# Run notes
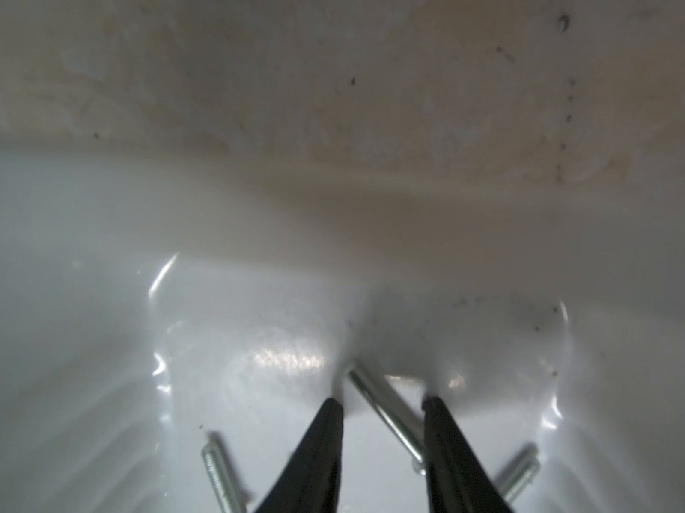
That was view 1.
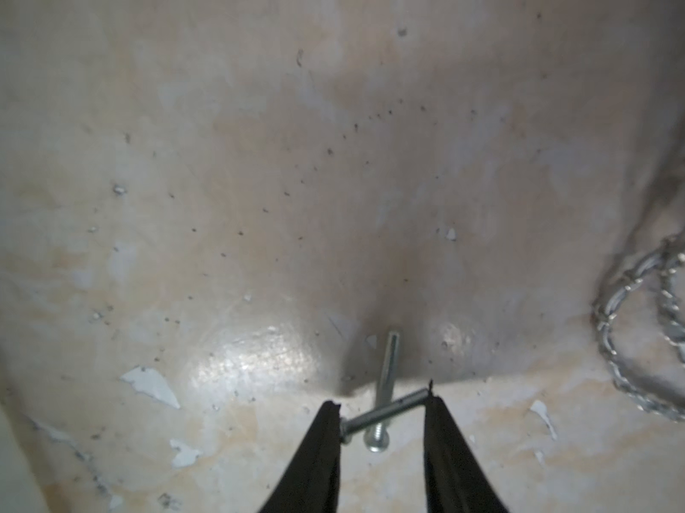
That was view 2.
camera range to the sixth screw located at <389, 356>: 0.101 meters
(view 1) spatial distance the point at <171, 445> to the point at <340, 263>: 0.090 meters
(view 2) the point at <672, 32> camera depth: 0.074 meters
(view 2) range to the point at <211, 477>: 0.115 meters
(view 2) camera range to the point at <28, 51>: 0.083 meters
